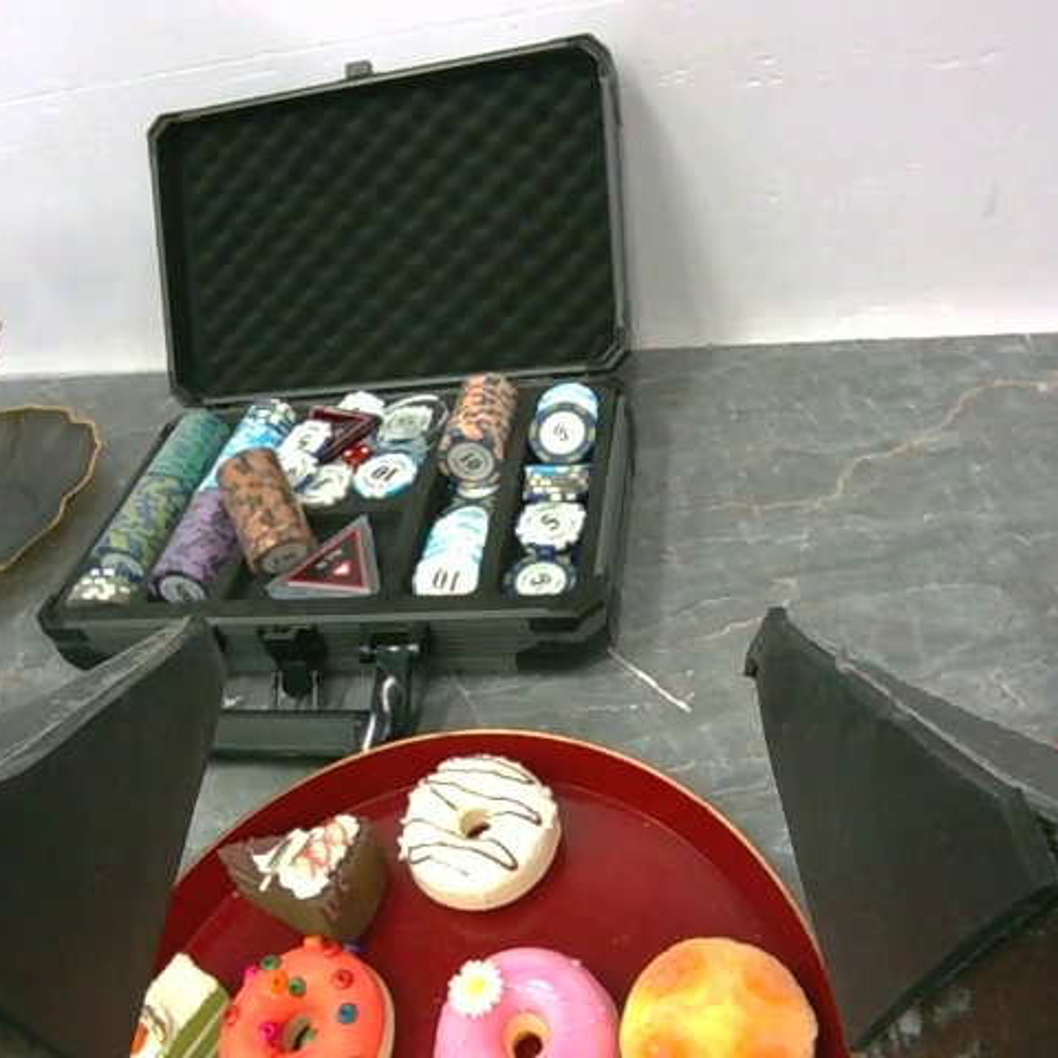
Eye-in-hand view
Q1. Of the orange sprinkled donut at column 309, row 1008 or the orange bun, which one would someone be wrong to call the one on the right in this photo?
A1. the orange sprinkled donut

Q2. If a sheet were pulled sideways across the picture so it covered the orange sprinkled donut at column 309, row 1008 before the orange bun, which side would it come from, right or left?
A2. left

